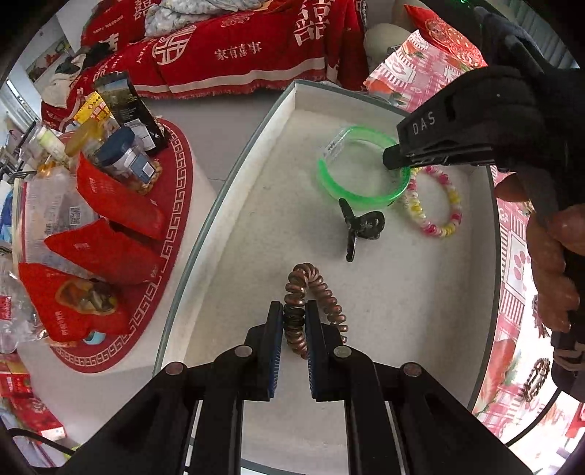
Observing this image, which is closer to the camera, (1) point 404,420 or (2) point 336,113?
(1) point 404,420

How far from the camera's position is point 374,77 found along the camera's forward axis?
0.231 metres

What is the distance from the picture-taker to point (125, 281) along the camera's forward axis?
0.316 metres

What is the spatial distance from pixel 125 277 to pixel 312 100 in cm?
38.4

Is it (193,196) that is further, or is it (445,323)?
(193,196)

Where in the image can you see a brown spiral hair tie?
(313, 286)

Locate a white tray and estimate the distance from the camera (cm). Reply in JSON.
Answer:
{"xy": [234, 205], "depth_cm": 14.9}

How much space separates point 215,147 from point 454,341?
3.323 feet

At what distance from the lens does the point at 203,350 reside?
13.4 centimetres

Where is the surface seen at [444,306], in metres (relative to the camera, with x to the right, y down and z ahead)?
(0.114, 0.043, 0.142)

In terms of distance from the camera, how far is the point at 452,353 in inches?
5.15

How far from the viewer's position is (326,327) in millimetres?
91

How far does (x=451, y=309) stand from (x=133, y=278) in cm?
44.4

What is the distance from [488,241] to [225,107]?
1.179m

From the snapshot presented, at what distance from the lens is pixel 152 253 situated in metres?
0.348

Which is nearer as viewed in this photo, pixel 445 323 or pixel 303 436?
pixel 303 436

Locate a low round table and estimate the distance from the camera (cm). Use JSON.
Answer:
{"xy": [178, 159], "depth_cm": 44.8}

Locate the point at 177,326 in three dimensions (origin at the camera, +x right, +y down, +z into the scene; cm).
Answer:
(-7.0, 4.6, 11.6)

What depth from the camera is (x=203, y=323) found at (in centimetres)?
13.9

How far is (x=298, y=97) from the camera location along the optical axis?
181 millimetres
